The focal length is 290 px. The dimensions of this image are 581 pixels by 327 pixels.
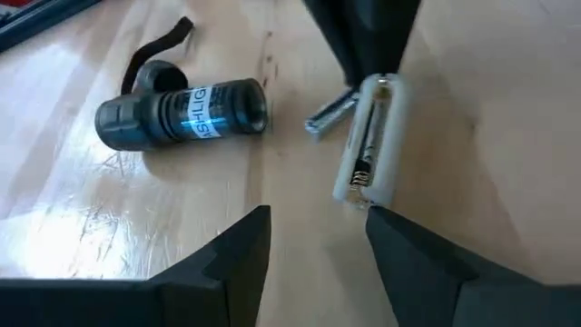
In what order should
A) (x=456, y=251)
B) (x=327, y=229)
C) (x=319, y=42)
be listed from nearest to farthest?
(x=456, y=251) → (x=327, y=229) → (x=319, y=42)

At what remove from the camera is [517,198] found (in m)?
0.098

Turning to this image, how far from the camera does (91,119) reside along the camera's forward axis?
23.5 cm

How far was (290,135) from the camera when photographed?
150 mm

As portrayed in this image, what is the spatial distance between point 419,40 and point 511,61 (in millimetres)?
43

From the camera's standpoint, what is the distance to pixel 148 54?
237mm

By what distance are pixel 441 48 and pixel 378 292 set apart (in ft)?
0.386

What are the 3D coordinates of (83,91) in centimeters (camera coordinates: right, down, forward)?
(-19.1, -6.8, 26.7)

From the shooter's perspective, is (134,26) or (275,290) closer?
(275,290)

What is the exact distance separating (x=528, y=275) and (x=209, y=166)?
14.0 centimetres

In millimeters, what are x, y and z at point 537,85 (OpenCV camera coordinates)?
(98, -32, 116)

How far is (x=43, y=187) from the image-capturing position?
210 millimetres

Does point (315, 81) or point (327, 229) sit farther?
point (315, 81)

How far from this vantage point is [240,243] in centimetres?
7.3

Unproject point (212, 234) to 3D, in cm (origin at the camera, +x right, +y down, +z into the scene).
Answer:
(-3.7, 3.2, 13.6)

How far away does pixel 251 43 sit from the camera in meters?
0.206

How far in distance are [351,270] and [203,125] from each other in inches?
3.82

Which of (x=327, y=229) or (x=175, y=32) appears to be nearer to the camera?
(x=327, y=229)

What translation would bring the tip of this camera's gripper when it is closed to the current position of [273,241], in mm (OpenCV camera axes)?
(-18, 13, 14)

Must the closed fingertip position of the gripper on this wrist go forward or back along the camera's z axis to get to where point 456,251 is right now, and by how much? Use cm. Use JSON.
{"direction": "back", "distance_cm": 4.0}

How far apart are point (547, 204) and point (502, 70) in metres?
0.062

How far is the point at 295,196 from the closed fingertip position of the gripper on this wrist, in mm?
23

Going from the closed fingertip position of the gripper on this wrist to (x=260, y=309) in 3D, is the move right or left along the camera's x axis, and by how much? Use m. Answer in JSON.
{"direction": "left", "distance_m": 0.022}

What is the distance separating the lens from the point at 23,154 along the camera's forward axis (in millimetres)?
247

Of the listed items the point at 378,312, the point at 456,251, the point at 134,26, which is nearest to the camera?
the point at 456,251

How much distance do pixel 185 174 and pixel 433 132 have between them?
126mm

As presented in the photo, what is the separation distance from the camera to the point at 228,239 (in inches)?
2.97
